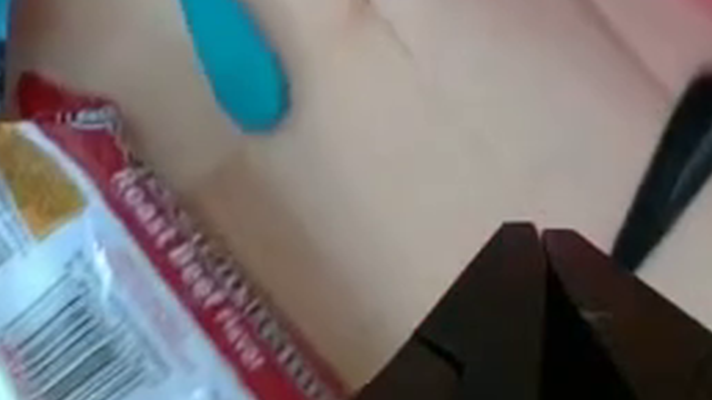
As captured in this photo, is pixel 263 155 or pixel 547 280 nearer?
pixel 547 280

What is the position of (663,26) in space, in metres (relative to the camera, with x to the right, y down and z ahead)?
(0.075, -0.042, 0.210)

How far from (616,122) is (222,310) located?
0.104 meters

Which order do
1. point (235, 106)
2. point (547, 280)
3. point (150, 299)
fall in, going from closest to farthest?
point (547, 280), point (150, 299), point (235, 106)

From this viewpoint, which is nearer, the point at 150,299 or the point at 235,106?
the point at 150,299

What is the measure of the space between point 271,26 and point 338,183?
45mm

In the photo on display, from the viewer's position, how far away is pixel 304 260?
0.797 ft

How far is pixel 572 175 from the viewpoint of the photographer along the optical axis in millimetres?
220

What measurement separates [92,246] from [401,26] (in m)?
0.091

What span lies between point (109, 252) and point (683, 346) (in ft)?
0.536

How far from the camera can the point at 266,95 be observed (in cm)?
23.6

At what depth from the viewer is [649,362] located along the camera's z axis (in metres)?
0.069

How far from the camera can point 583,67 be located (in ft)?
0.710

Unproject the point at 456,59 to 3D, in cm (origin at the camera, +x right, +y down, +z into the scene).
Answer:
(2.6, -3.6, 22.6)

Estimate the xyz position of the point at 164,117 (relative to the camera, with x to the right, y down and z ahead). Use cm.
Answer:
(-5.1, -2.3, 25.1)

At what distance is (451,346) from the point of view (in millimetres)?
74

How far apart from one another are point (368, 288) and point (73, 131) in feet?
0.270

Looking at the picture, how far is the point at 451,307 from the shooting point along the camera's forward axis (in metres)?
0.082

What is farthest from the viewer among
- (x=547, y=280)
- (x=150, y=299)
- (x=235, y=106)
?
(x=235, y=106)

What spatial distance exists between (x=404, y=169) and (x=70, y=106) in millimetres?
84

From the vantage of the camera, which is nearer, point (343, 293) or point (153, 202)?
point (153, 202)

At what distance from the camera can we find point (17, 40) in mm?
263

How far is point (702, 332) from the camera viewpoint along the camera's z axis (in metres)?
0.075
